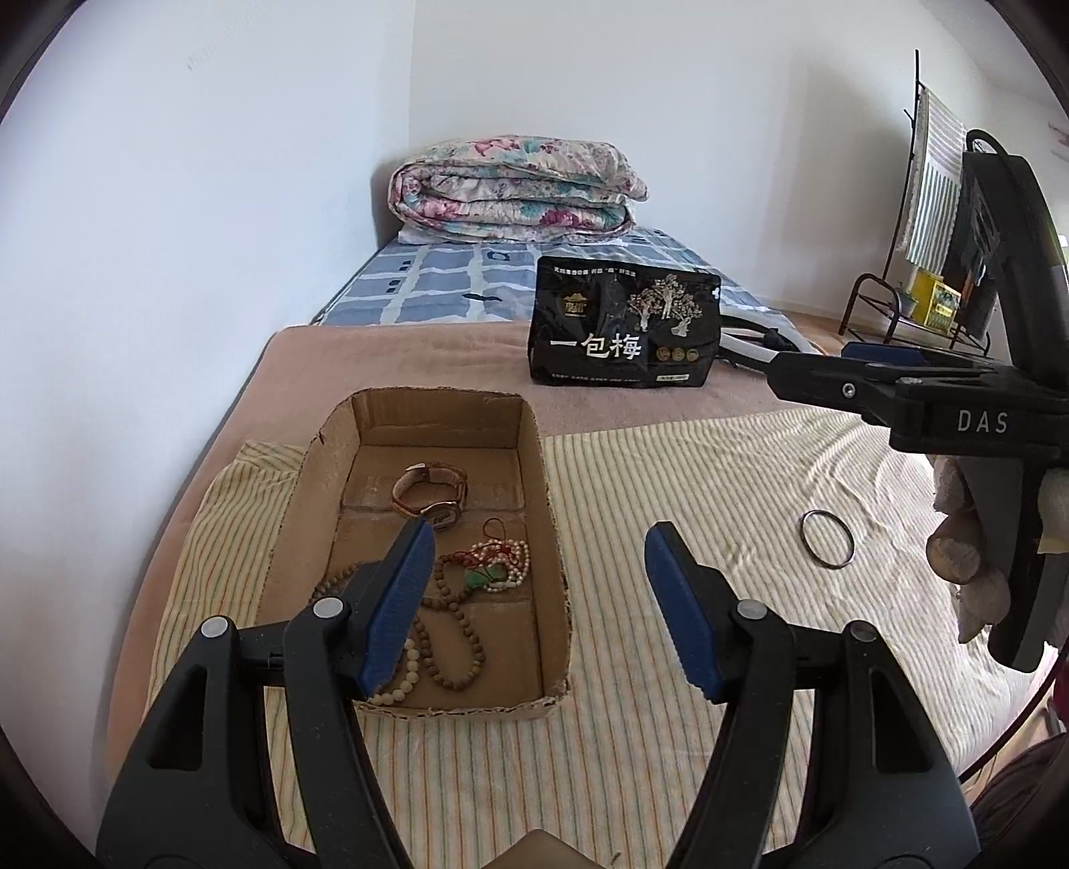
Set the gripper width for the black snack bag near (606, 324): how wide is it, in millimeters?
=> about 149 millimeters
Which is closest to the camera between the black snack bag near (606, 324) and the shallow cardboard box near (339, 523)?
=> the shallow cardboard box
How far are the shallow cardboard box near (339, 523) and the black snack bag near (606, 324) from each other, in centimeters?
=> about 35.2 centimeters
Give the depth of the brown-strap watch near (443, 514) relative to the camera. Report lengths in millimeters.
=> about 298 millimeters
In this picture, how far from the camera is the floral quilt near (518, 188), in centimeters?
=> about 102.4 centimeters
